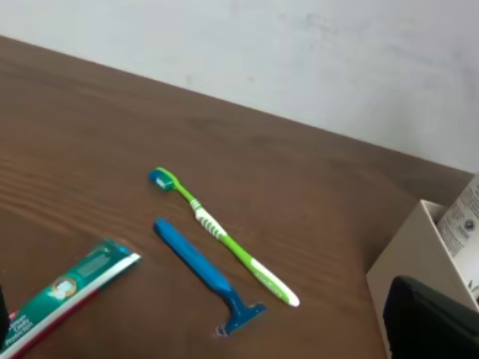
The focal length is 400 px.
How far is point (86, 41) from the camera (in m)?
0.605
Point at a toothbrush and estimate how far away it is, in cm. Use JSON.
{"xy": [160, 175], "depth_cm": 40.1}
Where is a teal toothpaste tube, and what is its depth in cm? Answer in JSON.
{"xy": [111, 257], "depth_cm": 29.8}
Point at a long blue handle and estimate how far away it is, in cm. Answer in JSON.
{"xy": [174, 238], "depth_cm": 33.1}
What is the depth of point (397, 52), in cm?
54.3
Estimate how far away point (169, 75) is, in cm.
61.3
